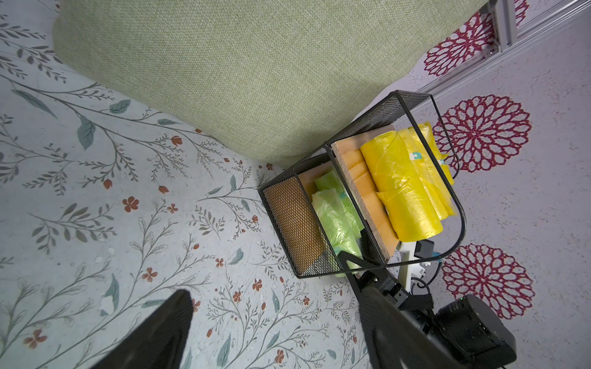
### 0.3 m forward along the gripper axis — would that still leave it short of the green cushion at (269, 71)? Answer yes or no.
no

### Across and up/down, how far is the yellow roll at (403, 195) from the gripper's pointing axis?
The in-plane displacement from the gripper axis to the yellow roll at (403, 195) amounts to 0.151 m to the right and 0.040 m down.

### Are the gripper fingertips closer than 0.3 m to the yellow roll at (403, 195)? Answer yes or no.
yes

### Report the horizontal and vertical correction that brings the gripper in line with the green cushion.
I'd say 0.012 m to the left and 0.088 m up.

